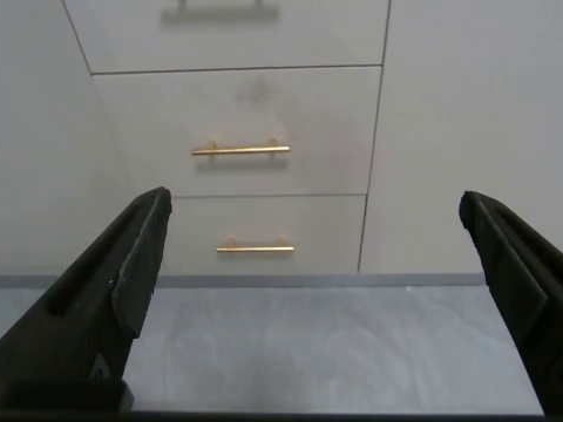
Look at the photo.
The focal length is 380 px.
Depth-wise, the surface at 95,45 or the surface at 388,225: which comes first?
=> surface at 95,45
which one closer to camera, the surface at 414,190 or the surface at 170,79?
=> surface at 170,79
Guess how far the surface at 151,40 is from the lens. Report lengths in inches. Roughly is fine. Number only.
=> 20
